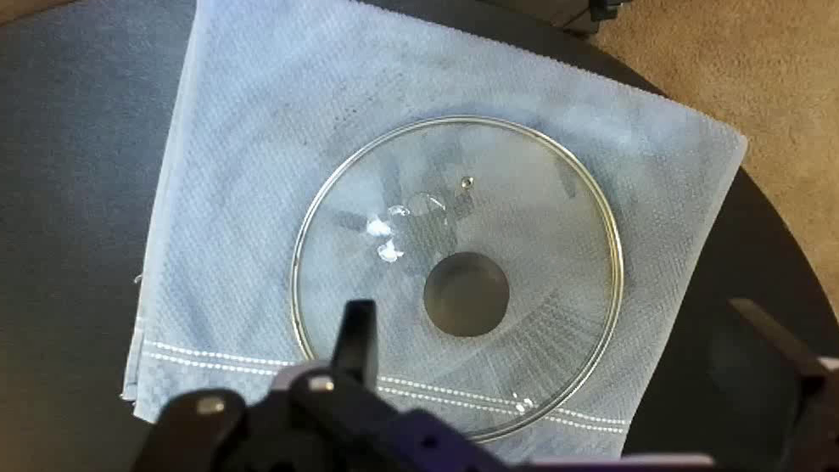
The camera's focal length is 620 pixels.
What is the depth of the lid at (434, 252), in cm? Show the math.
Actual span ≈ 26.4 cm
Edge pixels: (315, 197), (610, 333)
Span in the image = √((610 − 315)² + (333 − 197)²) = 325 px
Depth = focal length × actual span / span in the image = 620 × 26.4 / 325 = 50.4 cm
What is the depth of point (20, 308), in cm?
46.4
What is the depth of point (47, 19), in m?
0.436
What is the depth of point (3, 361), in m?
0.469
